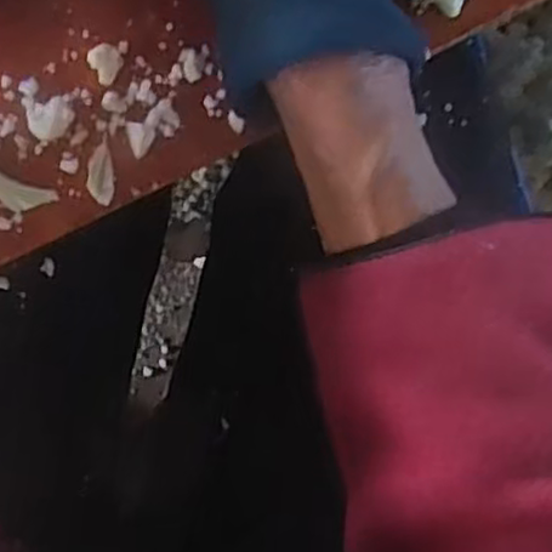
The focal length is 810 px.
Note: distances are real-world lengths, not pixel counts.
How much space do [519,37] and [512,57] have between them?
1.19 inches

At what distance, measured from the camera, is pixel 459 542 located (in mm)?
284

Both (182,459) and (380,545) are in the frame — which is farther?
(182,459)

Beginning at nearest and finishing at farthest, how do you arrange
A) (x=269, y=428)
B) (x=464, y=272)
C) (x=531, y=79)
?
(x=464, y=272), (x=269, y=428), (x=531, y=79)

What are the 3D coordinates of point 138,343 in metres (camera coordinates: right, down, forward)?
(-0.071, 0.035, 0.411)

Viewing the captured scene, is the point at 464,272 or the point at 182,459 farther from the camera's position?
the point at 182,459

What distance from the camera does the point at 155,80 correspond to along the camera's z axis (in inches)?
12.26

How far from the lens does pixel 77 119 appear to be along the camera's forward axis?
11.98 inches

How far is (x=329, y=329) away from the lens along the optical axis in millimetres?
299

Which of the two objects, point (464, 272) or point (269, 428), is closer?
point (464, 272)

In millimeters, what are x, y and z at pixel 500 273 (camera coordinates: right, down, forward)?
(72, 1, 285)

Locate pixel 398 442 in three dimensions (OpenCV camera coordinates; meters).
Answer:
(0.042, 0.059, 0.289)

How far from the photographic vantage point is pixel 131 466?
396mm

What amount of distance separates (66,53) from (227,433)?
0.20 m

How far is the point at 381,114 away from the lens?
0.28 meters

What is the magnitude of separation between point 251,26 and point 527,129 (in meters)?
0.30

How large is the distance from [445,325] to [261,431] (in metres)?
0.15

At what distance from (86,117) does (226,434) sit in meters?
0.17

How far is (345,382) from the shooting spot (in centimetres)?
29.9

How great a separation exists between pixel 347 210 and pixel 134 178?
0.08 m

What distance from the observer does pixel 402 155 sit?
0.28 m

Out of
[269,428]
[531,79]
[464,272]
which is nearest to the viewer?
[464,272]

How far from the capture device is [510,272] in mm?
288
